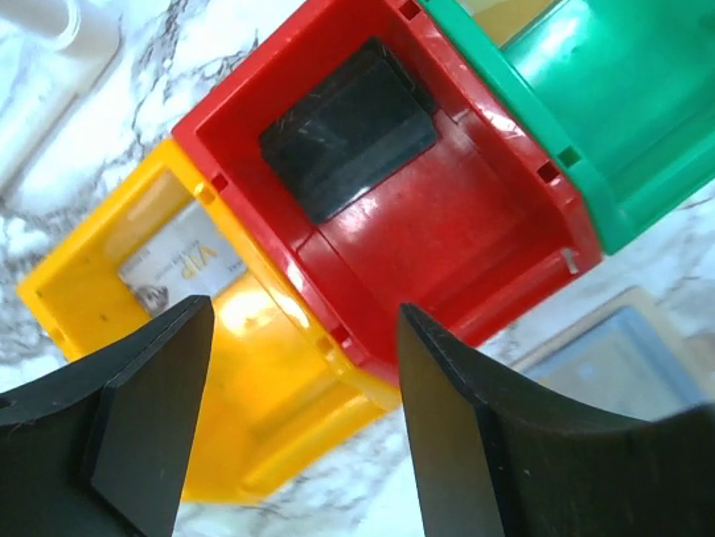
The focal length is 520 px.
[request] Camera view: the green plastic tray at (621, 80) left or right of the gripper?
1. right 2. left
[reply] 1
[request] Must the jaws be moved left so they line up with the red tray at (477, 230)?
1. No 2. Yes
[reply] 1
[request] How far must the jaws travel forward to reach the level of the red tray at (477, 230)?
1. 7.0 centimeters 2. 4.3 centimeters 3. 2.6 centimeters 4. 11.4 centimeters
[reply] 4
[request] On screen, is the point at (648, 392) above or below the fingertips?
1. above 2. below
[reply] 2
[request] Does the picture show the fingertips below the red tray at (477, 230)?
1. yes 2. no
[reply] 1
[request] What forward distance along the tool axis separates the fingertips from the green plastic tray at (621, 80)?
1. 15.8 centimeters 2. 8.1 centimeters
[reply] 1
